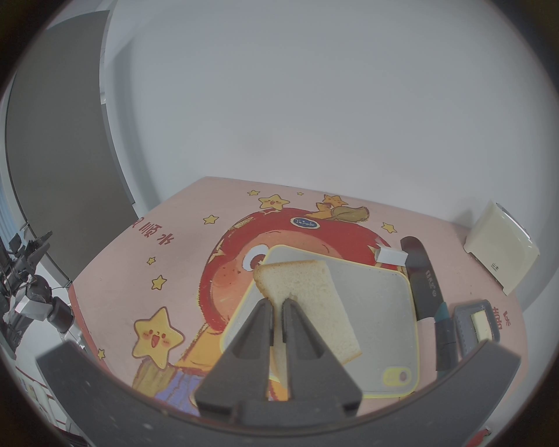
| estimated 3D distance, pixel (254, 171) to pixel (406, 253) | 480 mm |
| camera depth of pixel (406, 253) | 227 mm |
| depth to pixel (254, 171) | 498 mm |
